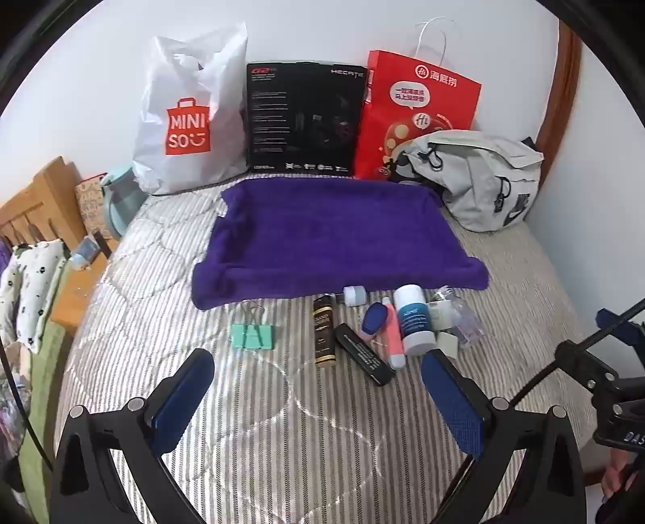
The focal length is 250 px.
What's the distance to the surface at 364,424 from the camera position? Roughly 8.0 inches.
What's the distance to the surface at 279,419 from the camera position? Roughly 8.0 inches.
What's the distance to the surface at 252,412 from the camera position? Roughly 8.0 inches.
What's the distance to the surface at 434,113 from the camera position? Roughly 13.6 inches.
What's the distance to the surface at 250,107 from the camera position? Roughly 14.1 inches.
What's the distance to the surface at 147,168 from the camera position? Roughly 14.2 inches.
